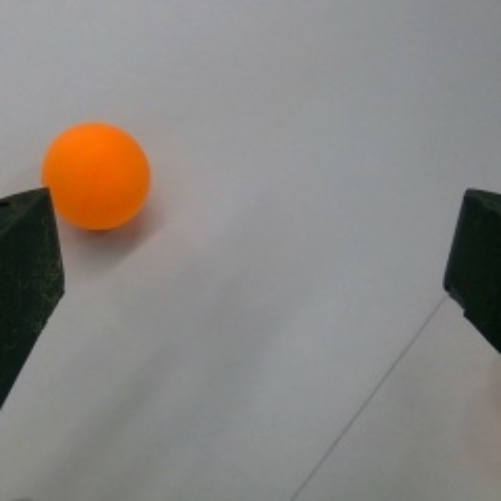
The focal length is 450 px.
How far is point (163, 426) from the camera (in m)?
0.149
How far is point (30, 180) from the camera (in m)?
0.191
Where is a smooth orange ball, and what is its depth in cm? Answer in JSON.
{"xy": [94, 172], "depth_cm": 15.6}
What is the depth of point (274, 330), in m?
0.171
